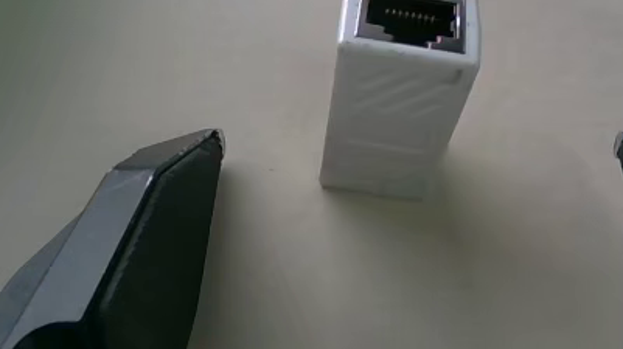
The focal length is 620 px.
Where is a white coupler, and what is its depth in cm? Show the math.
Position in the image: (403, 78)
Opposite edges: (334, 77), (466, 97)
Apparent size = sqrt((466 - 334)^2 + (97 - 77)^2) = 134 px
Physical size ≈ 1.9 cm
Distance = focal length * physical size / apparent size = 620 * 1.9 / 134 = 8.8 cm
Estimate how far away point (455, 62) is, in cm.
8.5
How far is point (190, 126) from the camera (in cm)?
11.1
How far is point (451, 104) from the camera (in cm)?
9.0
